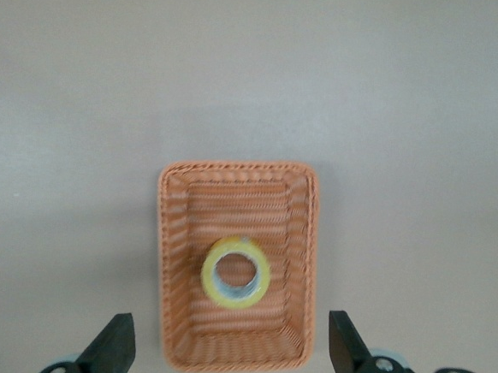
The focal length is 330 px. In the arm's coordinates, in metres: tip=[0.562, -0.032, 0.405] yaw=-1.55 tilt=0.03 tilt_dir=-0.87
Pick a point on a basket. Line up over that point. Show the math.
Basket: at (234, 360)
Spot straight below the gripper: (239, 211)
Offset right in the image ≈ -0.013 m
Offset up in the image ≈ -0.240 m
Image right, in the arm's axes = (cos(yaw), sin(yaw)) = (cos(-1.55), sin(-1.55)) = (0.021, -1.000)
Image up, in the arm's axes = (-sin(yaw), cos(yaw)) = (1.000, 0.021)
Move = offset right · image right + offset up · image up = -0.013 · (0.021, -1.000) + (-0.240) · (1.000, 0.021) = (-0.240, 0.008) m
Target = tip + move = (0.562, -0.032) + (-0.240, 0.008) = (0.322, -0.024) m
Length of the move = √((-0.240)² + 0.008²) = 0.240 m
Lined up before the move (within 0.02 m)? 0.240 ≥ 0.02, so no
